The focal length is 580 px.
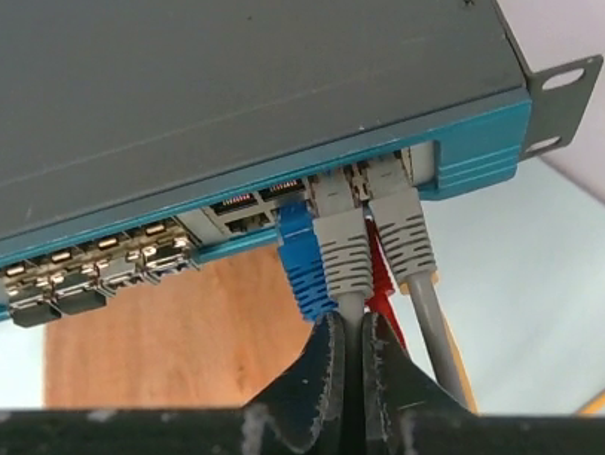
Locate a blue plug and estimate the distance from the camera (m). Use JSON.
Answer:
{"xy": [302, 260], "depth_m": 0.161}

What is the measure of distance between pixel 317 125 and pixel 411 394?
78 mm

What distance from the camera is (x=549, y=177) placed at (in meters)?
0.49

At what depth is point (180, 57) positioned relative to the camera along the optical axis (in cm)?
17.0

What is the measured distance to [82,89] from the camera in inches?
6.98

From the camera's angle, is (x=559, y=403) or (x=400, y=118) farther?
(x=559, y=403)

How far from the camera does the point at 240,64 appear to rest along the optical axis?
0.537 ft

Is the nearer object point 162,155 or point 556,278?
point 162,155

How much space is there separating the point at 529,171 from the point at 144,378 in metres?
0.37

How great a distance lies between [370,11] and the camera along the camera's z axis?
162 millimetres

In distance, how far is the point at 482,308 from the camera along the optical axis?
0.46m

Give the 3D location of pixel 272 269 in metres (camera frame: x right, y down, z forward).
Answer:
(-0.023, 0.035, 0.477)

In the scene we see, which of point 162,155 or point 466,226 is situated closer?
point 162,155

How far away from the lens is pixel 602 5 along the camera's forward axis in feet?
1.10

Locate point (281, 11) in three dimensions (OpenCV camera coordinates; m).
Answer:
(-0.006, -0.061, 0.168)

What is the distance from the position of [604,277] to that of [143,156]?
40.9 centimetres

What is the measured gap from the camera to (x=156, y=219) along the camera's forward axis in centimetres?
15.3

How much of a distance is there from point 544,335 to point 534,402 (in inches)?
2.10
